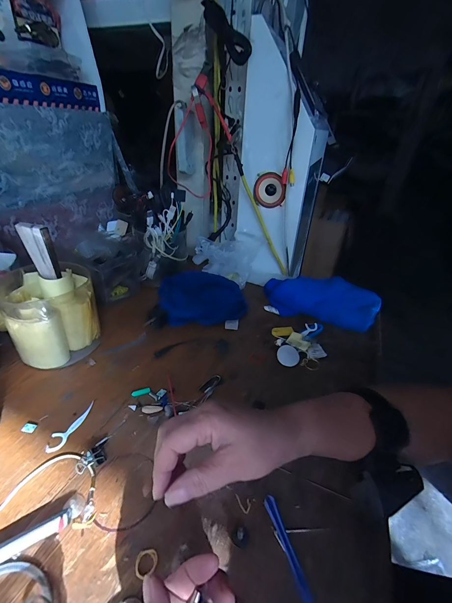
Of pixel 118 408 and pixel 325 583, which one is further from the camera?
pixel 118 408

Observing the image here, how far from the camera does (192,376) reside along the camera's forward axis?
0.43 meters

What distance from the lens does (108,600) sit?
0.23 m

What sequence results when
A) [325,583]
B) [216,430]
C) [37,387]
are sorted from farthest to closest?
[37,387], [325,583], [216,430]

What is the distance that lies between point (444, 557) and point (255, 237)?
1.09 metres

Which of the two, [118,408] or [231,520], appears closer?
[231,520]

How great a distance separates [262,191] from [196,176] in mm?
170

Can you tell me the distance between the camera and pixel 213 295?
1.842 feet

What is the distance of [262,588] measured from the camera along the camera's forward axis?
24.0 centimetres

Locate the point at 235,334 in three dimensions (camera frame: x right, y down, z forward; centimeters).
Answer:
(1.8, 6.1, 51.4)

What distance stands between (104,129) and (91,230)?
24.4cm

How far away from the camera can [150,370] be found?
436 millimetres

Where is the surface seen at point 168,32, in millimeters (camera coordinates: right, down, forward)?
(-123, -574, 600)

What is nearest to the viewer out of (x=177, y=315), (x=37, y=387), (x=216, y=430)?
(x=216, y=430)

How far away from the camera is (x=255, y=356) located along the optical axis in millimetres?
472

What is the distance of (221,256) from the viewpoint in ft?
2.15

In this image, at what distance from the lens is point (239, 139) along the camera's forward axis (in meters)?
0.60

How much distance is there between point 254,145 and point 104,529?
69.6 cm

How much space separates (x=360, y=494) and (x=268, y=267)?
534mm

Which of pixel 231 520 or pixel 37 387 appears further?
pixel 37 387

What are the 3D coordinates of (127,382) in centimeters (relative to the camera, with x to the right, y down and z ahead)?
(-14.7, 12.0, 41.6)

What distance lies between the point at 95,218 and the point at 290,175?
49.0 cm

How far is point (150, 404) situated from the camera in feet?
1.26
